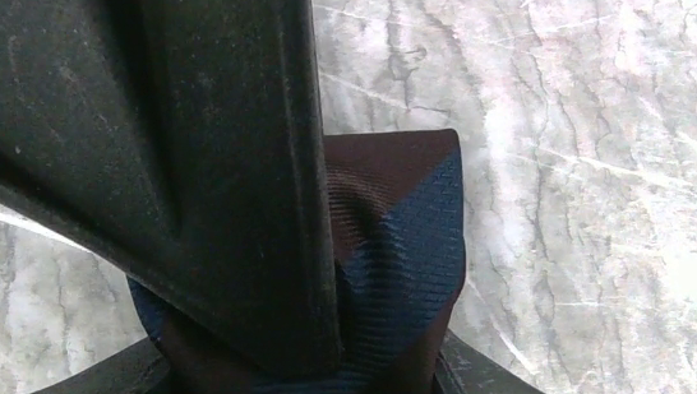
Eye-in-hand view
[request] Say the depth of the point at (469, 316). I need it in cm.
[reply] ~15.2 cm.
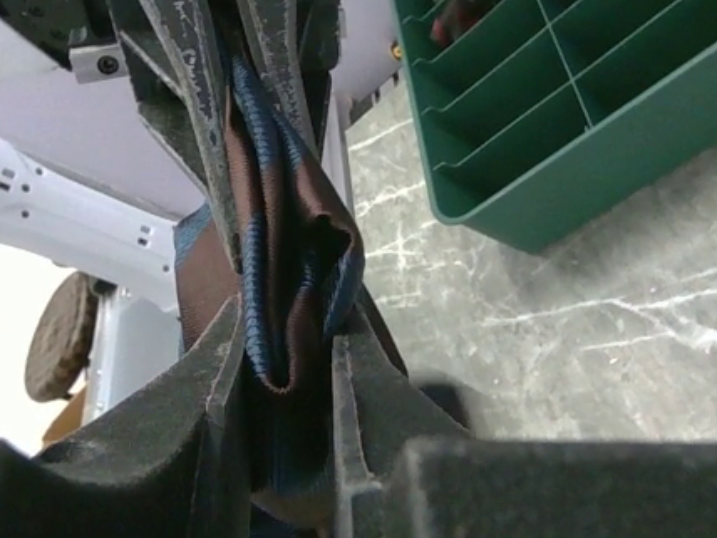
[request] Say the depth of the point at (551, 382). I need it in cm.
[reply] ~48.8 cm.
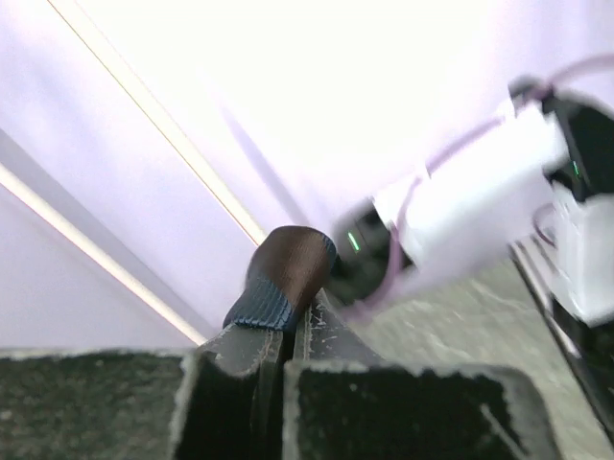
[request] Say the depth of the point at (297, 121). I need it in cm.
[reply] ~71.3 cm.
